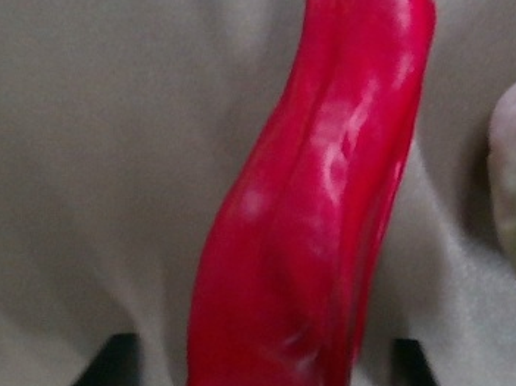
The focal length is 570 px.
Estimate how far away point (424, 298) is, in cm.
14.7
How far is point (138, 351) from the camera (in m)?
0.148
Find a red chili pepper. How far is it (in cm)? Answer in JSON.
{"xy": [305, 235], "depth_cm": 11.3}
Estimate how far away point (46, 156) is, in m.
0.137
